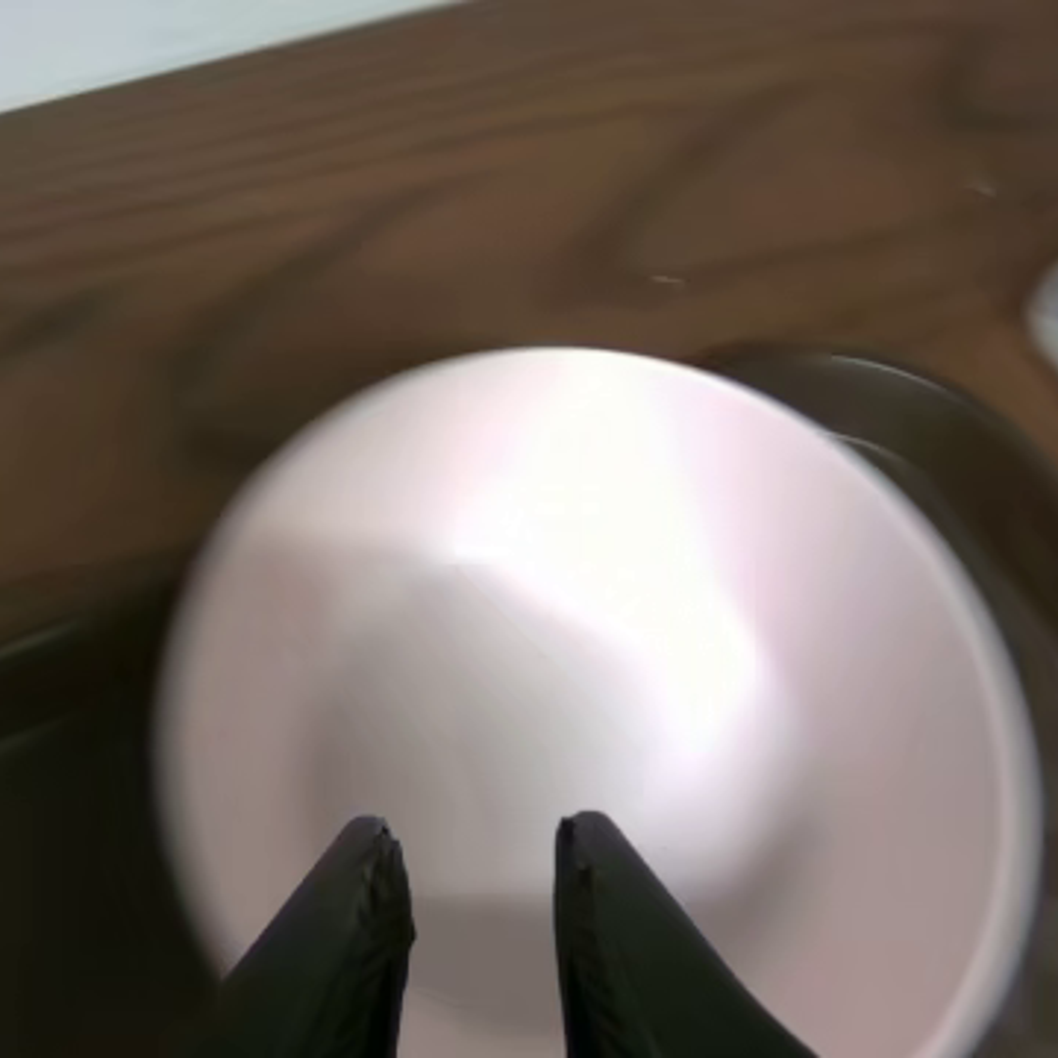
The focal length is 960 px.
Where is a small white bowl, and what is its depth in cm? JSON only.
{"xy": [568, 598], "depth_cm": 16.8}
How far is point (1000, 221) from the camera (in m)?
0.26
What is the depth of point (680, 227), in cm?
24.4
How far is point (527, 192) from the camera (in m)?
0.24
